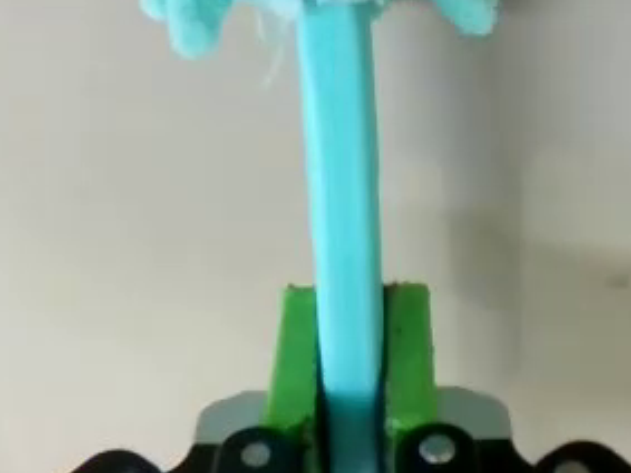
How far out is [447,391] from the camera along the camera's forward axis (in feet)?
0.395

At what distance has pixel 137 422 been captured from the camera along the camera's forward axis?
29.0 centimetres

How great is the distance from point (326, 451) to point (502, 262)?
2.89 inches

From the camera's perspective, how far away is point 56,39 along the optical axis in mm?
247

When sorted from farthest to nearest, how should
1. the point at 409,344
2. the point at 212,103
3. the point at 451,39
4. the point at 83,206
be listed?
the point at 83,206, the point at 212,103, the point at 451,39, the point at 409,344

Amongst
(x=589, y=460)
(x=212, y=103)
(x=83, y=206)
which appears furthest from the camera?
(x=83, y=206)

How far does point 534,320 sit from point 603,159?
43 millimetres

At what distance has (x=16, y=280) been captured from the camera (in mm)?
309

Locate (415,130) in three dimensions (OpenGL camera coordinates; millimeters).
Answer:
(23, 24, -182)

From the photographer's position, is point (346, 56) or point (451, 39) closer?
point (346, 56)

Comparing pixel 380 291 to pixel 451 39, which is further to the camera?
pixel 451 39

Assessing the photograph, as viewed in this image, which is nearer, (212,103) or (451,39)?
(451,39)

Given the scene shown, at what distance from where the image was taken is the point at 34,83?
0.261 metres

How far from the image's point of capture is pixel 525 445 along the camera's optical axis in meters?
0.193

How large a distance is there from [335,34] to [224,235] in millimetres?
128

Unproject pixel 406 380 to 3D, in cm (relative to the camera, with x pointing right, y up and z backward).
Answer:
(1.4, -2.2, -12.0)

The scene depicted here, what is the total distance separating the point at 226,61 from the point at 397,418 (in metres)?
0.124

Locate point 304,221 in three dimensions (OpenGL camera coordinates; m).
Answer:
(-0.003, 0.004, -0.210)

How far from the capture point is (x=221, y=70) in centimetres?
20.9

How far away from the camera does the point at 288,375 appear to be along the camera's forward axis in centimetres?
12.3

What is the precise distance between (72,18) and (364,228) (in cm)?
16.3

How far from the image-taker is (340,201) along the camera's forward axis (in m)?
0.115

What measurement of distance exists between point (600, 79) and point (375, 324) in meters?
0.073
